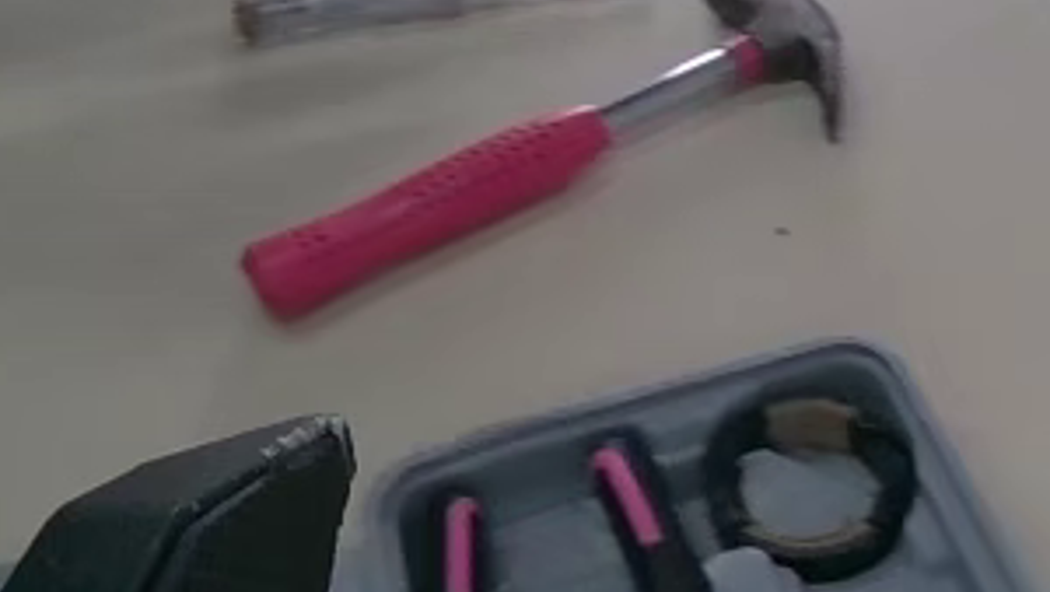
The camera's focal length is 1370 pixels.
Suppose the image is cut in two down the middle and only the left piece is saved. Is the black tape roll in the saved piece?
no
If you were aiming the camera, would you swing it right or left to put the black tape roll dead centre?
right
